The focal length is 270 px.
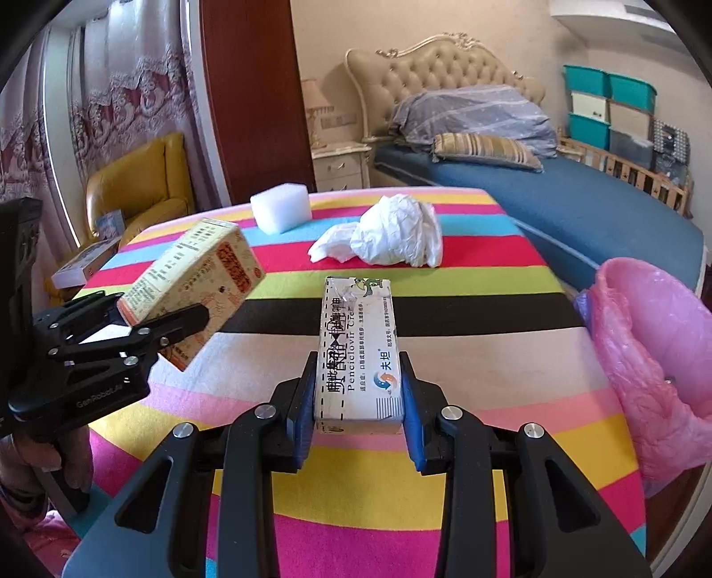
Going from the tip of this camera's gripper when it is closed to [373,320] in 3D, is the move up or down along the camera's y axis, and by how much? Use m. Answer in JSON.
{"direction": "up", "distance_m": 0.025}

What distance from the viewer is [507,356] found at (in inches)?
6.59

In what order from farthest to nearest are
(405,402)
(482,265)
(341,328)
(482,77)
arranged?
1. (482,77)
2. (482,265)
3. (341,328)
4. (405,402)

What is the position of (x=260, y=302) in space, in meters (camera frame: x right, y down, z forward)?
(-0.090, 0.007, 0.244)

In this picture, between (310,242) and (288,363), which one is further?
(310,242)

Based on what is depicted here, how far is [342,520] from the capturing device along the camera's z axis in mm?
100

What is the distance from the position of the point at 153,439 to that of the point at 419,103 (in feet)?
5.862

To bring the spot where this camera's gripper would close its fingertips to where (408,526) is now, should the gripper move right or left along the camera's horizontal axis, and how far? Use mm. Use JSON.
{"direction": "right", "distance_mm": 23}

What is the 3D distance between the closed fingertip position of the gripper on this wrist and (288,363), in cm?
7.7

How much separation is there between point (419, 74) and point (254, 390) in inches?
86.63

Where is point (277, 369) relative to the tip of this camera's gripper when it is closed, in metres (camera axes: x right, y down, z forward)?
(-0.058, 0.016, 0.053)

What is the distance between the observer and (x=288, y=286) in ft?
0.848

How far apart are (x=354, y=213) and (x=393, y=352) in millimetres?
305

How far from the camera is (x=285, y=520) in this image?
3.96 inches

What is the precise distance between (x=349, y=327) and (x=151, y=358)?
0.104 metres

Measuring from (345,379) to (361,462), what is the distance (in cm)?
6.1

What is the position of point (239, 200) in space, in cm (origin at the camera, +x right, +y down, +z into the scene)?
(-35.6, -28.2, 74.0)

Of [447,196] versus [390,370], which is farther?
[447,196]

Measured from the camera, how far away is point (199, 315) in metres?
0.148

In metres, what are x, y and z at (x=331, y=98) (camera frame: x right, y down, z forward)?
(-0.182, -1.363, 1.551)

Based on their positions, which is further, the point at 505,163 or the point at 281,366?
the point at 505,163

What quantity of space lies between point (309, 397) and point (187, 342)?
0.348ft

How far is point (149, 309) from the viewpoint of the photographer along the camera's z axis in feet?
0.406

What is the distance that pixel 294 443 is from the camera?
69mm

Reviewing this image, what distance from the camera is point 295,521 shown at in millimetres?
100

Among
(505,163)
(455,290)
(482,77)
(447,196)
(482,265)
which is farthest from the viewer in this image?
(482,77)

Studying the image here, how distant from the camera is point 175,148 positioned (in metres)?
1.200
